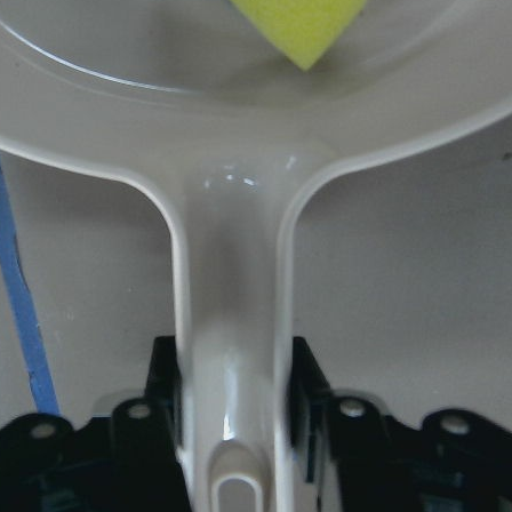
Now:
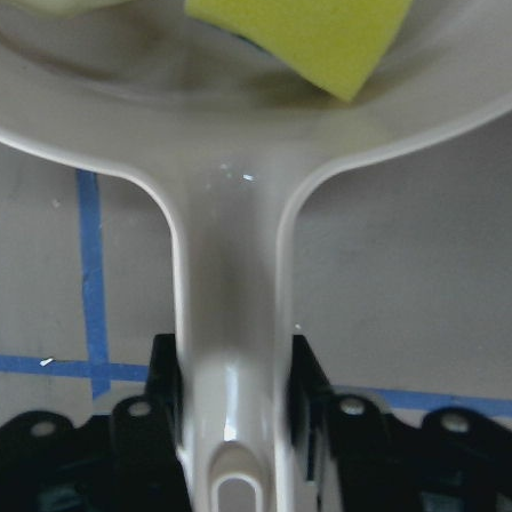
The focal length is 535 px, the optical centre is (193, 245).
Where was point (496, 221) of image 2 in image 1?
[434, 270]
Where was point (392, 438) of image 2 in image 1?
on the gripper
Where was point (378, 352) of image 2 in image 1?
hidden
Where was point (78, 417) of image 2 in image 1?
hidden
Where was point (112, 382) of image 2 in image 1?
hidden
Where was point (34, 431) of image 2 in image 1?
on the gripper
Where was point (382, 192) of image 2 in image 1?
[314, 258]
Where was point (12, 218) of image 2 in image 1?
out of view
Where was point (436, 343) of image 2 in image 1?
[391, 389]
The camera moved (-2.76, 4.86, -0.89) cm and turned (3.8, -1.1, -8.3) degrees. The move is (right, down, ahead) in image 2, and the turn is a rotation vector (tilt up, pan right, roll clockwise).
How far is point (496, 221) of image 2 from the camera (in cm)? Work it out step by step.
In image 1: (434, 270)
Lens distortion: small
With the camera's turn undone = (434, 270) rotated by (-3.8, 1.1, 8.3) degrees = (439, 342)
Parallax in y = 342 − 221 = 121 px
Pixels from centre = 342 − 245 = 97 px
Depth = (focal length × move down − pixels from centre × move ahead) ÷ parallax = (535 × 4.86 − 97 × (-0.89)) ÷ 121 = (2600.1 − (-86.33)) ÷ 121 = 2686.43 ÷ 121 = 22.2 cm
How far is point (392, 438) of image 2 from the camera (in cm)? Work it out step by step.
In image 1: it moves with the camera, so can't triangulate
Depth by eye ≈ 10.8 cm
